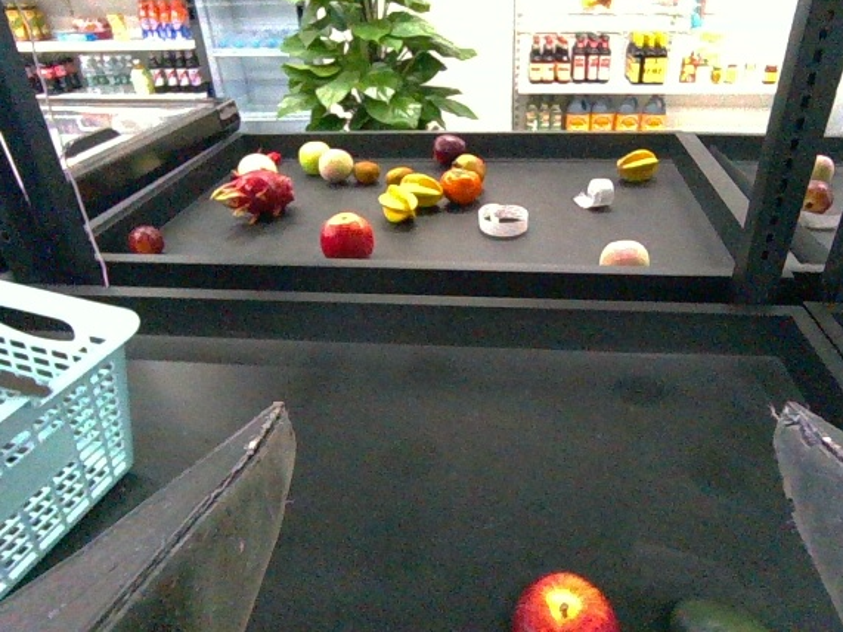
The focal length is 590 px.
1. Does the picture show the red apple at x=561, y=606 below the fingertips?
Yes.
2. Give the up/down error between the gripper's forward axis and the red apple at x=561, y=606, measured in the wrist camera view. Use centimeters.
On the wrist cam picture, the red apple at x=561, y=606 is away from where the fingers aim, vertically, by 37.5 cm down.
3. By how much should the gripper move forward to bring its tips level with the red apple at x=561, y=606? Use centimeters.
Ignoring sideways offset, the red apple at x=561, y=606 is ahead of the fingertips along the approach axis by 19.3 cm.
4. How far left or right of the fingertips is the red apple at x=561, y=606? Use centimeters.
Taken left-right from the claw, the red apple at x=561, y=606 is located 6.0 cm to the right.
